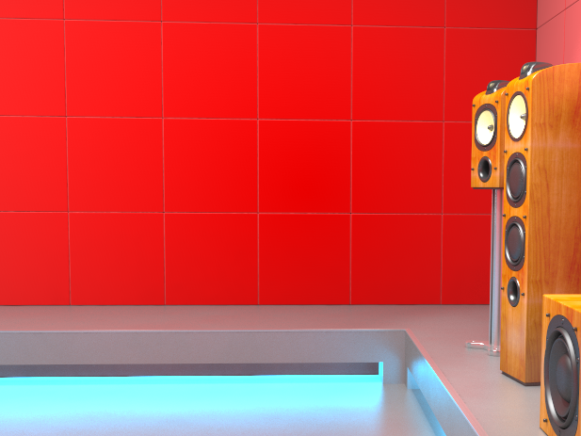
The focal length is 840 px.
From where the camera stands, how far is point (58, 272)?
15.0ft

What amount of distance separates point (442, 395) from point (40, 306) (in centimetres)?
259

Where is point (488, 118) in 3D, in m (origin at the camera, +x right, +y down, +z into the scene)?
(0.76, -0.39, 3.20)

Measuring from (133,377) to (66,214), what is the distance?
1072 mm

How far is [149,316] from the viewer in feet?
13.6

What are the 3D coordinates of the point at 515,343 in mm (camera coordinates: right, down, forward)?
(743, 413, 2695)

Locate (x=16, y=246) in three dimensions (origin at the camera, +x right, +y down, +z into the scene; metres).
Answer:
(-1.44, 0.15, 4.56)

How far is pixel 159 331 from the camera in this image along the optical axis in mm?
3756

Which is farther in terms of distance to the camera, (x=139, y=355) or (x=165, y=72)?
(x=165, y=72)

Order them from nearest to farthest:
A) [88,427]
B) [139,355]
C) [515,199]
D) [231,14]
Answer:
[515,199], [88,427], [139,355], [231,14]

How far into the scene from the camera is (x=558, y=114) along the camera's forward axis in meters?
2.61

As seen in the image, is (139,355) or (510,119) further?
(139,355)

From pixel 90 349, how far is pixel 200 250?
3.17ft

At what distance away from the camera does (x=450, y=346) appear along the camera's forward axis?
3.33 m

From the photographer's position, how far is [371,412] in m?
3.26

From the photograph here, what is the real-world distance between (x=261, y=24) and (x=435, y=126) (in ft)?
3.51

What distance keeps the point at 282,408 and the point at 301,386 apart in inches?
14.8

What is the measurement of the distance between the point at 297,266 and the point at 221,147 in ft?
2.48

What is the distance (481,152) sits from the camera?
3.22 metres

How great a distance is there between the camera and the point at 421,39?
4.48 m

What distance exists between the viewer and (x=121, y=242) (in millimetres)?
4552

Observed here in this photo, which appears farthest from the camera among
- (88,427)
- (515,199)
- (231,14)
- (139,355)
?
(231,14)

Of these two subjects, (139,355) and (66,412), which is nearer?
(66,412)
